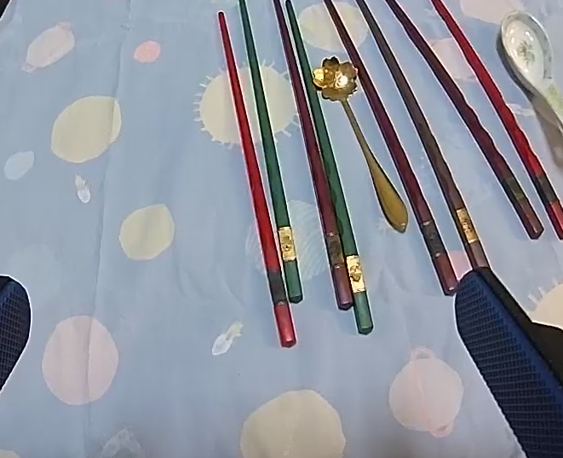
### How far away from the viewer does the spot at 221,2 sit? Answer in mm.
356 mm

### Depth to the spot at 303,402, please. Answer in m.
0.236 m

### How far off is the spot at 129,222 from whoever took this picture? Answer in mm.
285 mm

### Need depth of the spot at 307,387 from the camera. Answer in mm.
240 mm

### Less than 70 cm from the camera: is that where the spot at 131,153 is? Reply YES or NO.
YES

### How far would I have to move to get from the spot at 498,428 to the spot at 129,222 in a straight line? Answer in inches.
8.7 in

